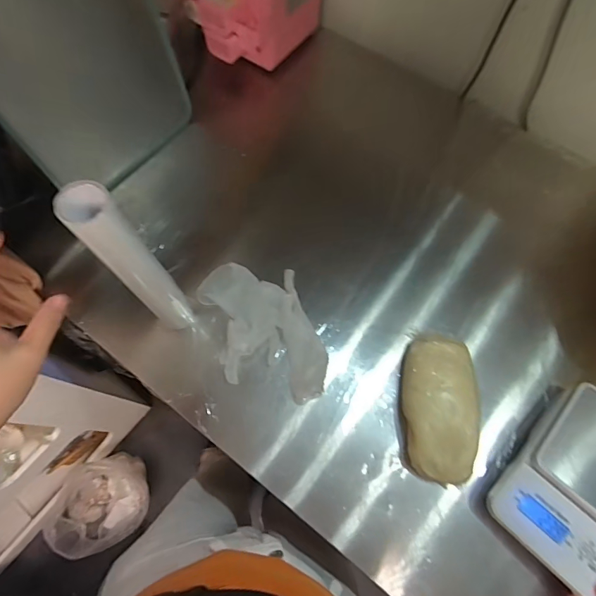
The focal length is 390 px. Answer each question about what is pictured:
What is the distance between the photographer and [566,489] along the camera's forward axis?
49.0 centimetres

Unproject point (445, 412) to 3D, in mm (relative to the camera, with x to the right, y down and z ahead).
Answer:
(201, 156, 537)

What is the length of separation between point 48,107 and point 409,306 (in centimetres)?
151.5

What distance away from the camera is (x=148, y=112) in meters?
0.720

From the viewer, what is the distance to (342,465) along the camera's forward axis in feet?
4.731

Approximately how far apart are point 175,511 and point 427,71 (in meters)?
1.051

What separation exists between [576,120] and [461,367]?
1046 mm

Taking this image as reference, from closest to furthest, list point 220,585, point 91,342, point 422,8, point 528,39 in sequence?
point 220,585, point 91,342, point 528,39, point 422,8

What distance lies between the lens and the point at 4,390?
0.940 ft

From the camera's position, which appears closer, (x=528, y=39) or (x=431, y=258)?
(x=528, y=39)

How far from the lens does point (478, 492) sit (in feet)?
1.774

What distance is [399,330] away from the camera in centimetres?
186.8

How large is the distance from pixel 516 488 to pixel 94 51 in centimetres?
88.8

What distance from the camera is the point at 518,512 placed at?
499 mm

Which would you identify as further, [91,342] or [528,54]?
[528,54]

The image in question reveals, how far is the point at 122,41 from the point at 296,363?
590 millimetres

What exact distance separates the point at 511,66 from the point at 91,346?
982 millimetres

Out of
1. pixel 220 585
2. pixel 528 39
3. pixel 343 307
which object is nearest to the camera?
pixel 220 585

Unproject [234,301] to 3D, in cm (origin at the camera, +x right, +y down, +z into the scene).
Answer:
(-10.0, 0.5, 62.7)

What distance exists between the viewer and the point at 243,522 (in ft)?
3.374

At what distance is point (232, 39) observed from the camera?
76.2 centimetres

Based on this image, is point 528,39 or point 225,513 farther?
point 528,39

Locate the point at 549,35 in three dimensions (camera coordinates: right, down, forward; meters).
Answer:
(0.468, -0.489, 0.733)
